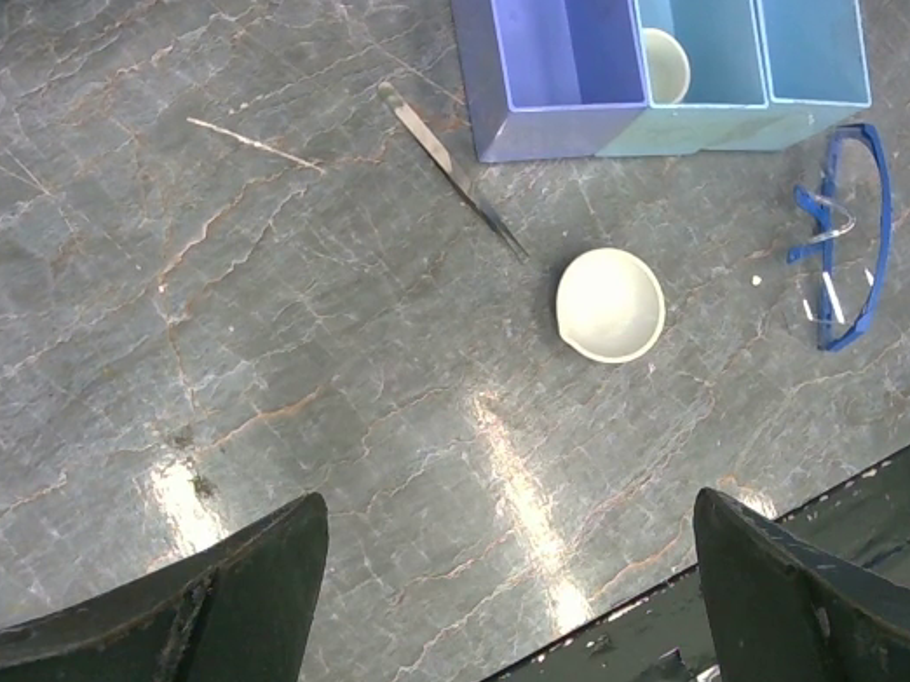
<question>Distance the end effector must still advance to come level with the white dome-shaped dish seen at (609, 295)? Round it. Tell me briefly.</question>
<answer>Around 23 centimetres forward.</answer>
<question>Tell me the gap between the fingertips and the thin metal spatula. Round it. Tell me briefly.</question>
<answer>My estimate: 28 centimetres.</answer>
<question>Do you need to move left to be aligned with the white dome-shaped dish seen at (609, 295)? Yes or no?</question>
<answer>no</answer>
